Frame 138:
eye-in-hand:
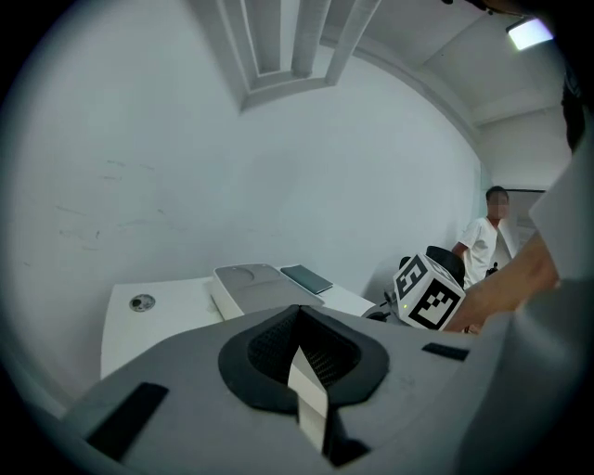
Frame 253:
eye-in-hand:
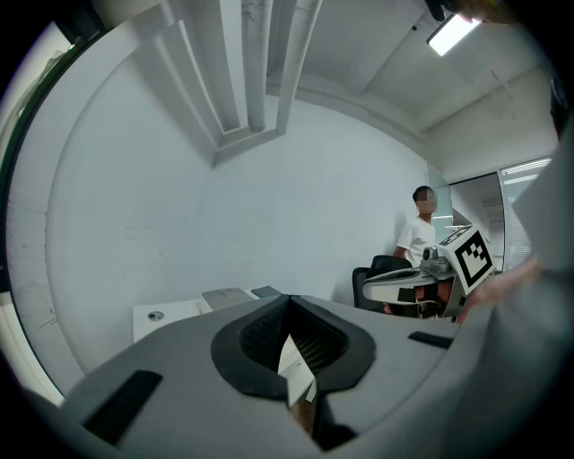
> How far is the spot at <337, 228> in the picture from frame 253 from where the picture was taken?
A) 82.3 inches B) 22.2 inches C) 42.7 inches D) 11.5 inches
C
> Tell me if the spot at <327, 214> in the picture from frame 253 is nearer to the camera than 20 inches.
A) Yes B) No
B
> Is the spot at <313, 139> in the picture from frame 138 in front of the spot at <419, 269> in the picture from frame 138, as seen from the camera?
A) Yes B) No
B
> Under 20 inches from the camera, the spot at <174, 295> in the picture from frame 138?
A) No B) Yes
B
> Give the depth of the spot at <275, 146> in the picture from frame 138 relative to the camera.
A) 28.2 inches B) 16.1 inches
A
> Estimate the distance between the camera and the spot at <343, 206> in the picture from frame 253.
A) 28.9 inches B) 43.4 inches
B
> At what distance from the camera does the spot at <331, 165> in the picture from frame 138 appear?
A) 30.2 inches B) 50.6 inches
A
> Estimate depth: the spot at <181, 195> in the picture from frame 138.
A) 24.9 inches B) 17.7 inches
B
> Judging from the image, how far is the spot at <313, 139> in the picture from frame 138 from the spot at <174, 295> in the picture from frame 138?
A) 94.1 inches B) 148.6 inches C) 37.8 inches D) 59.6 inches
C
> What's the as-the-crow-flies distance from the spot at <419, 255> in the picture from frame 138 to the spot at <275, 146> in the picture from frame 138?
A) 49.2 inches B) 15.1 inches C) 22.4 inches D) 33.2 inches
D
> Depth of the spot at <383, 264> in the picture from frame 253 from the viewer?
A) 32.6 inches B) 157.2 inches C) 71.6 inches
A
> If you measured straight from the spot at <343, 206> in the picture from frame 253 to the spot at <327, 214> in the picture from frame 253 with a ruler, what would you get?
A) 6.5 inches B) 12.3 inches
A
